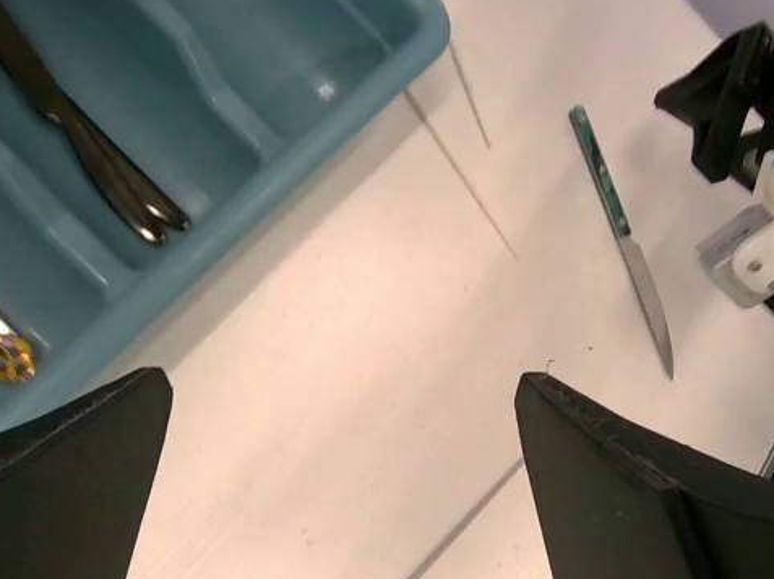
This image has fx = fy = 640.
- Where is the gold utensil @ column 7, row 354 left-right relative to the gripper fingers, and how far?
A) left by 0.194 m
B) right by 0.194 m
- A) left by 0.194 m
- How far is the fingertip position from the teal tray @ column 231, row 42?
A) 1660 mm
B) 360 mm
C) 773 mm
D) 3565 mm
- B) 360 mm
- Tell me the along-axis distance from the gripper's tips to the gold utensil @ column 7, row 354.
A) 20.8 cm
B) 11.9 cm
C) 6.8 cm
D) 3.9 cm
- B) 11.9 cm
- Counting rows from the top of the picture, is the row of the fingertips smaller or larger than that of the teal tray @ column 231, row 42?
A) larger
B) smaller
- A) larger
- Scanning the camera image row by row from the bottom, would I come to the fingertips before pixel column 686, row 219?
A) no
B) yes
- B) yes
